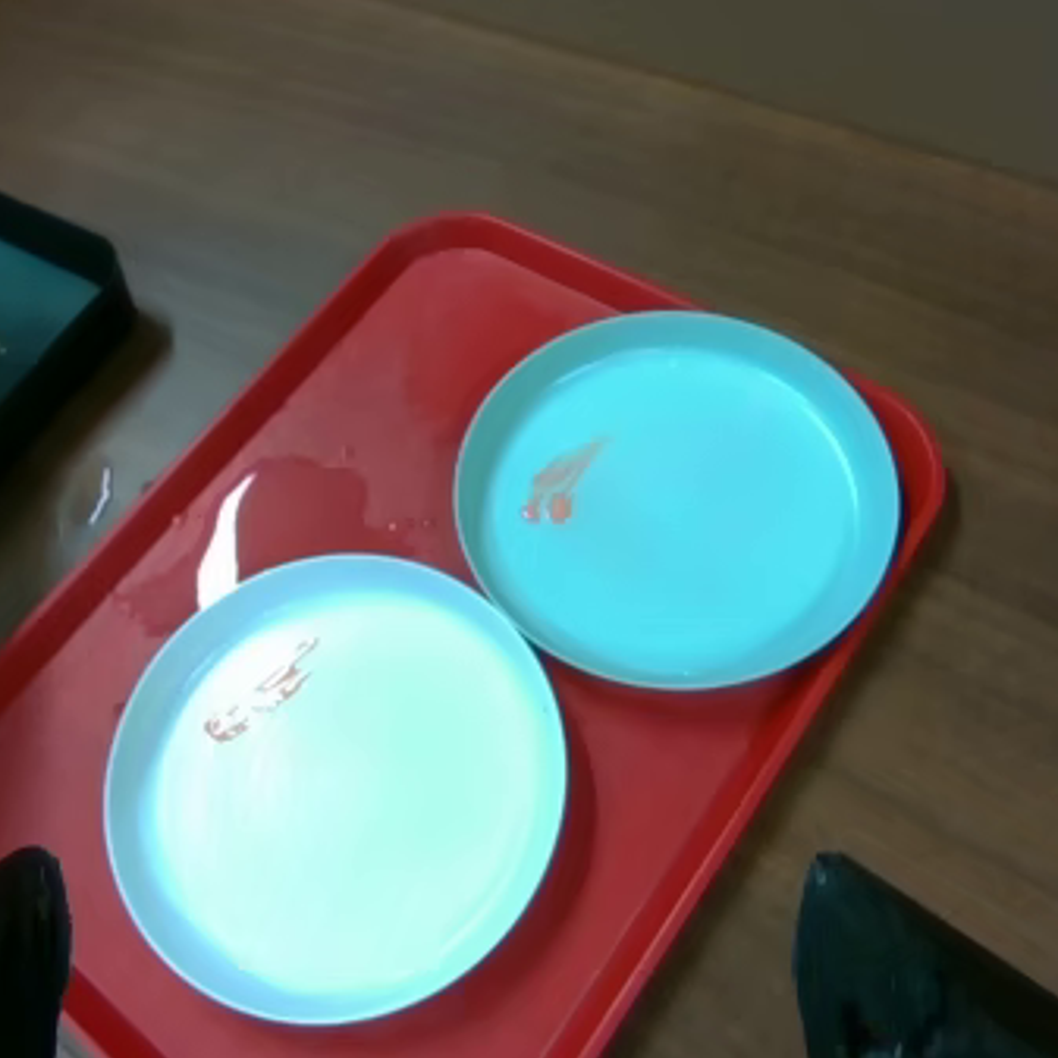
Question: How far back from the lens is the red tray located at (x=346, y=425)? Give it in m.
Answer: Around 0.498 metres.

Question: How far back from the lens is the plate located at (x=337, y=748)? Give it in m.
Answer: Around 0.418 metres.

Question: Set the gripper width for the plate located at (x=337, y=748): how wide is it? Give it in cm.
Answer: 18.3 centimetres

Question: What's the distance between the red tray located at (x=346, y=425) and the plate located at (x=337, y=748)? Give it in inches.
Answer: The distance is about 6.4 inches.

